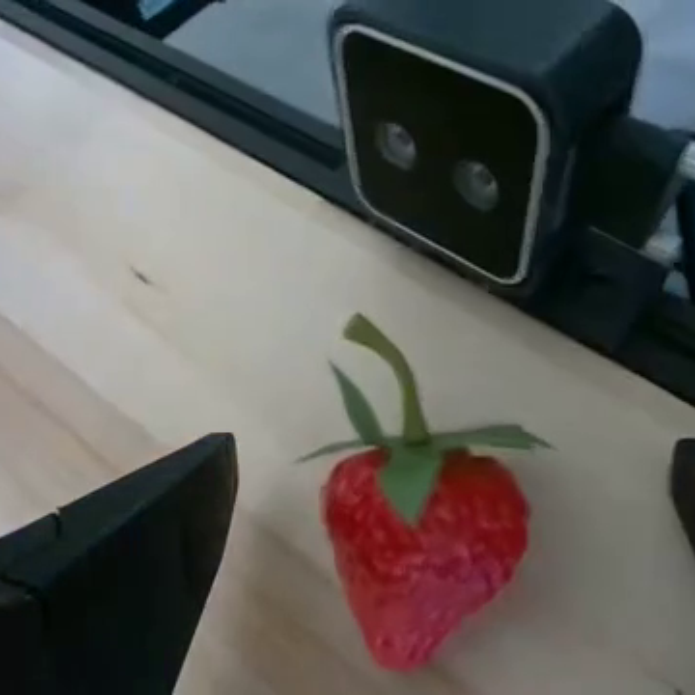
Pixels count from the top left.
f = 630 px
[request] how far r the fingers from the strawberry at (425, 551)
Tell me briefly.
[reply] roughly 1.1 inches
